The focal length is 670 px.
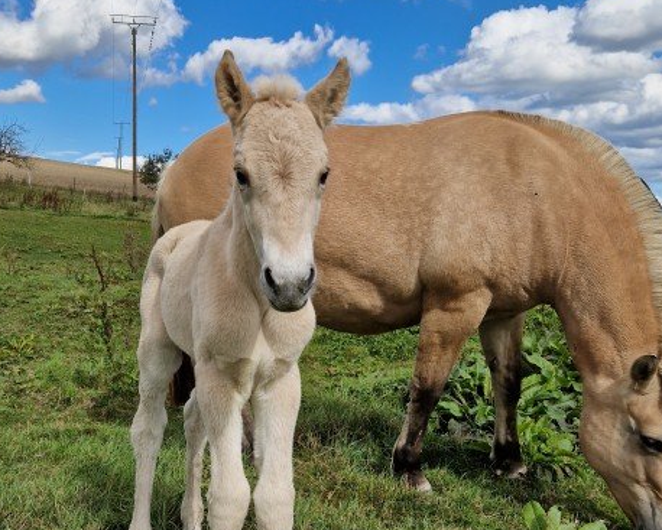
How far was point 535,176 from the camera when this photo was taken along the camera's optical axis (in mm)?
5309

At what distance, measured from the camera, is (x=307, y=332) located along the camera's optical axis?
9.74 feet

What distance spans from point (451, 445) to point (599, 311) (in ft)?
6.22

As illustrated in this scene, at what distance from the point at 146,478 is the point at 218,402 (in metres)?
1.03

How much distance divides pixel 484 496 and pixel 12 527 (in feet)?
10.7

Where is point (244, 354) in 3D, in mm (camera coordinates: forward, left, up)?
(2802, 364, -379)

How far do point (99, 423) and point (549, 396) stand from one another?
13.9 feet

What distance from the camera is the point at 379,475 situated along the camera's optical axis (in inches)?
197

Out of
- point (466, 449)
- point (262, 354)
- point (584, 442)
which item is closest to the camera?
point (262, 354)

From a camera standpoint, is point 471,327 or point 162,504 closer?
point 162,504

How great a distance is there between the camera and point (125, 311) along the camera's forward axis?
423 inches

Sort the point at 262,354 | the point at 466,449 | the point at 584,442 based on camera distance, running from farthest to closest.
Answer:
the point at 466,449, the point at 584,442, the point at 262,354

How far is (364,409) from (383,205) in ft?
7.29

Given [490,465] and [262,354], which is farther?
[490,465]

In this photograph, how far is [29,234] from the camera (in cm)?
1757

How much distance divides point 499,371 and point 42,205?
23325 mm

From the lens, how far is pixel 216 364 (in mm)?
2883

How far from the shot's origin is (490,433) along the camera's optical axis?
6.34 metres

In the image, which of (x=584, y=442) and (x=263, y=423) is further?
(x=584, y=442)

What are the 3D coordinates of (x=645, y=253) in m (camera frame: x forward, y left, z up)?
(5.01, -2.28, 0.08)

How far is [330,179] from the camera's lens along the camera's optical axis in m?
5.60

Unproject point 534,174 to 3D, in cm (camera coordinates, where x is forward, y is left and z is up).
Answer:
(532, -157, 71)

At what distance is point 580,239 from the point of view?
512cm
